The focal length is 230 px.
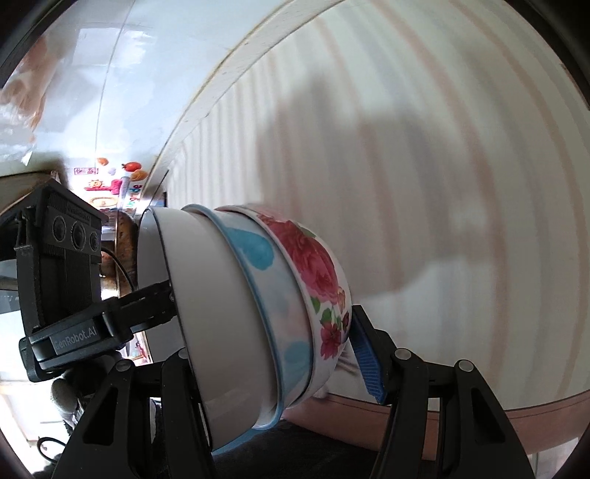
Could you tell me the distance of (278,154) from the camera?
242 mm

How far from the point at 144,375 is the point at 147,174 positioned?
68.7 centimetres

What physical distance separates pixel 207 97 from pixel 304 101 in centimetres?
23.0

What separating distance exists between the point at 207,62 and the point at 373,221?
34.0cm

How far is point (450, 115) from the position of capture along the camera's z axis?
11.7 centimetres

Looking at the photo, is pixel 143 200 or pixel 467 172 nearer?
pixel 467 172

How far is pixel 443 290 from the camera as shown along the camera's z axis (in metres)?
0.137

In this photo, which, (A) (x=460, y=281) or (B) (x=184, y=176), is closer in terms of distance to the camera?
(A) (x=460, y=281)

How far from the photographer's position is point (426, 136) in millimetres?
134

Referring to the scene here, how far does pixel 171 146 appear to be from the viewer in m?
0.450

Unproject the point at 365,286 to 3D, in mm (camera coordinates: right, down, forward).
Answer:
(62, 32, 182)

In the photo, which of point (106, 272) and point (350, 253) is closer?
point (350, 253)

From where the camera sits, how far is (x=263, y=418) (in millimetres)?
76

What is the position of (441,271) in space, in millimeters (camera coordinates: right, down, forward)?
(108, 16, 137)

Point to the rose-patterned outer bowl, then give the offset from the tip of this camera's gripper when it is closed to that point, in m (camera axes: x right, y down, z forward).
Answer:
(317, 273), offset (0.009, -0.026, -0.036)

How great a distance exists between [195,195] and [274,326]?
39.7 centimetres

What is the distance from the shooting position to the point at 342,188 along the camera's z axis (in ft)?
0.626

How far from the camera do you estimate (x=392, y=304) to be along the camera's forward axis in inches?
6.52
